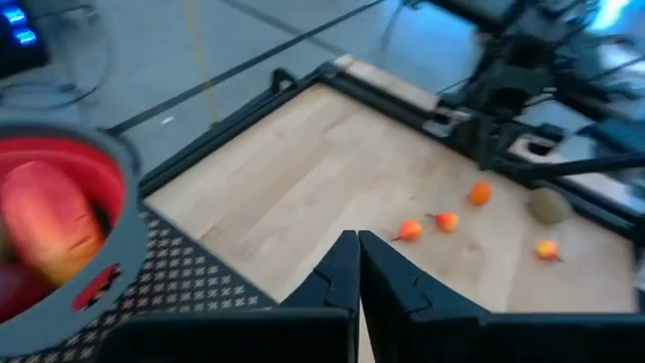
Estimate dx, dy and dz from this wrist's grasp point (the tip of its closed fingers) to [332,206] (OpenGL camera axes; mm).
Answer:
(2, -17, -440)

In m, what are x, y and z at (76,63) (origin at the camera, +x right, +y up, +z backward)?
(-1.628, 0.796, -2.109)

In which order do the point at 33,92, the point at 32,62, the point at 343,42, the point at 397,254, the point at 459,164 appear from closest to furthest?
the point at 397,254
the point at 459,164
the point at 33,92
the point at 32,62
the point at 343,42

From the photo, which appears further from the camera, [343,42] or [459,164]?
[343,42]

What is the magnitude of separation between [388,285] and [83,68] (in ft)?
8.766

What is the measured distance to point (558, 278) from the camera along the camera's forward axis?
0.528 meters

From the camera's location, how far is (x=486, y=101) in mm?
478

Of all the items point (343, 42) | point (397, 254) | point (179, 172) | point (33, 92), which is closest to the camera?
point (397, 254)

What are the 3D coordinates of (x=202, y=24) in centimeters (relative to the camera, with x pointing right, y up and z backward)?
(-103.2, 134.3, -271.7)

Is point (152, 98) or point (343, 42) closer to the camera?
point (152, 98)

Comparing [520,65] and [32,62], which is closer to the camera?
[520,65]

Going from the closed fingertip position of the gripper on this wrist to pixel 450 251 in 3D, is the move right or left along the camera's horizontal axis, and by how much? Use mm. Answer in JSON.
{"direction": "right", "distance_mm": 195}

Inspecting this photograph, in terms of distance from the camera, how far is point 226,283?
0.294 m

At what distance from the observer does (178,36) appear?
253.8cm

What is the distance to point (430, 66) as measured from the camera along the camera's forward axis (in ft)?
9.351

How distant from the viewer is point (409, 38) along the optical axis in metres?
3.173

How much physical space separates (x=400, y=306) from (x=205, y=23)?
10.439 ft

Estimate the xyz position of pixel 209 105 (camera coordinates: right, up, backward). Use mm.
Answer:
(-731, 501, -2050)

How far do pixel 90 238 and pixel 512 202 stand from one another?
0.669 m

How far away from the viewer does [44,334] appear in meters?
0.177

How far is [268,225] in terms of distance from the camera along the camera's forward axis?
1.654 feet

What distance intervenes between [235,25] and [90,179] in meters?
2.903

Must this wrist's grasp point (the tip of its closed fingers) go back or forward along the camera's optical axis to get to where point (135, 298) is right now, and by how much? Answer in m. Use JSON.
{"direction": "forward", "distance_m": 0.162}

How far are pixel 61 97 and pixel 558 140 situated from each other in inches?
93.82

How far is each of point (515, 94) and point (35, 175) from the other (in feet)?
1.813

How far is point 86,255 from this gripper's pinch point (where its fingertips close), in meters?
0.237

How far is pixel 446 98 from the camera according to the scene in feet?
1.611
